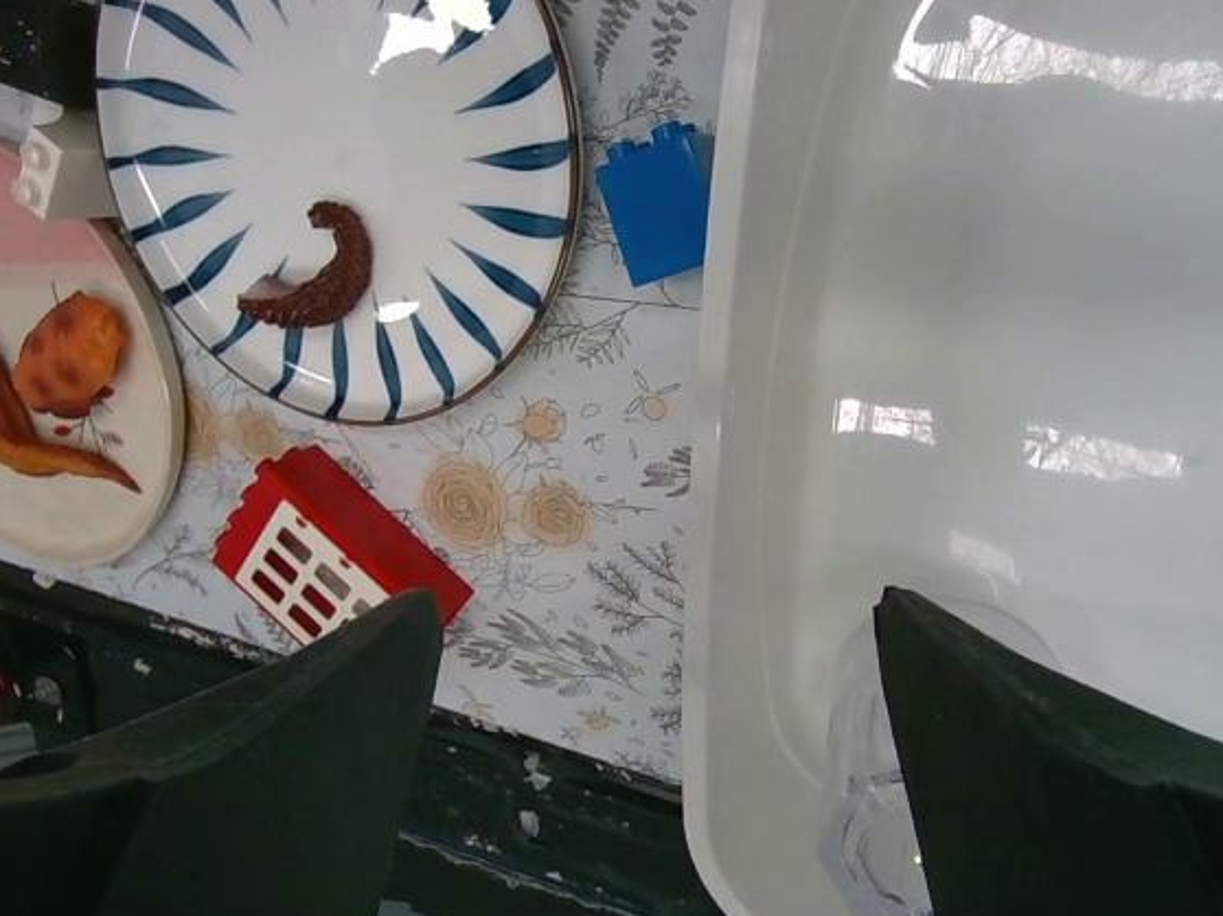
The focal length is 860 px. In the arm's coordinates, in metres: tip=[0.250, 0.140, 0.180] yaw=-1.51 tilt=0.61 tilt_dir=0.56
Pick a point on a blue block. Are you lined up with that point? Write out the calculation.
Blue block: at (652, 180)
Going straight down, the gripper lands at: (818, 399)
Gap right in the picture ≈ -0.049 m
Gap up in the picture ≈ 0.071 m
Picture right, in the arm's axes = (cos(yaw), sin(yaw)) = (cos(-1.51), sin(-1.51)) = (0.061, -0.998)
Picture up, in the arm's axes = (-sin(yaw), cos(yaw)) = (0.998, 0.061)
Move = gap right × picture right + gap up × picture up = -0.049 × (0.061, -0.998) + 0.071 × (0.998, 0.061) = (0.068, 0.053) m
Target = tip + move = (0.250, 0.140) + (0.068, 0.053) = (0.318, 0.193) m
Distance to move = √(0.068² + 0.053²) = 0.086 m
Lined up (within 0.02 m)? 0.086 ≥ 0.02, so no
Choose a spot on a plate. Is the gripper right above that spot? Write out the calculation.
Plate: at (397, 90)
Going straight down, the gripper lands at: (818, 399)
Gap right in the picture ≈ -0.155 m
Gap up in the picture ≈ 0.103 m
Picture right, in the arm's axes = (cos(yaw), sin(yaw)) = (cos(-1.51), sin(-1.51)) = (0.061, -0.998)
Picture up, in the arm's axes = (-sin(yaw), cos(yaw)) = (0.998, 0.061)
Move = gap right × picture right + gap up × picture up = -0.155 × (0.061, -0.998) + 0.103 × (0.998, 0.061) = (0.093, 0.161) m
Target = tip + move = (0.250, 0.140) + (0.093, 0.161) = (0.343, 0.301) m
Distance to move = √(0.093² + 0.161²) = 0.186 m
Lined up (within 0.02 m)? 0.186 ≥ 0.02, so no
